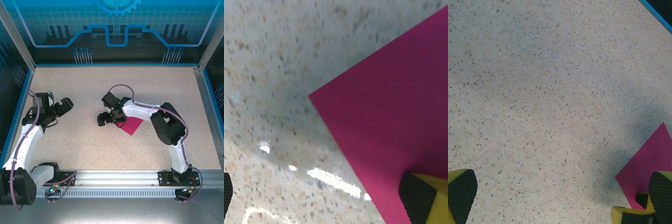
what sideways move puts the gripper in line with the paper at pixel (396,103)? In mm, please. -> Right by 38 mm
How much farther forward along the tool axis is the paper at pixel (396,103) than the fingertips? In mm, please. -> 11 mm
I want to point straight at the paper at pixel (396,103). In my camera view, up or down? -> Up
